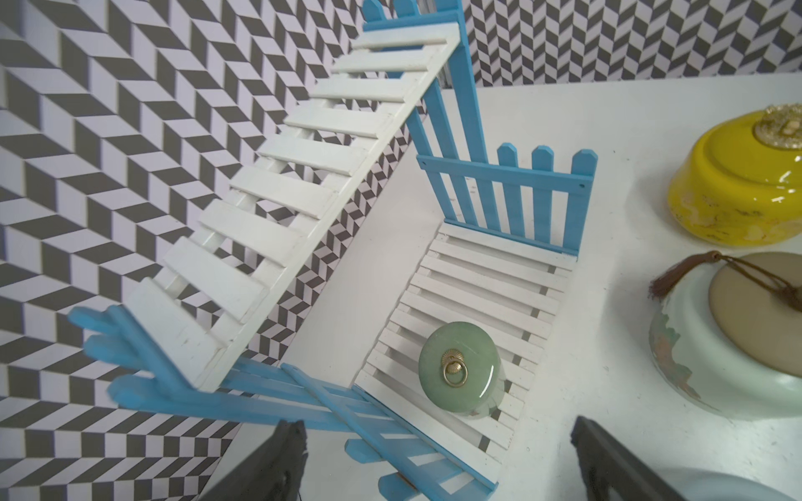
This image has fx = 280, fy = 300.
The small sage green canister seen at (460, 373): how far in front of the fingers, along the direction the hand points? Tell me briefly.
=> Close to 0.134 meters.
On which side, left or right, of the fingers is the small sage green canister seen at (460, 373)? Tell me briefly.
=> Right, I think.
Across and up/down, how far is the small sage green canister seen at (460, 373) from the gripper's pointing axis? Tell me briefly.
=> It's 0.033 meters right and 0.114 meters down.
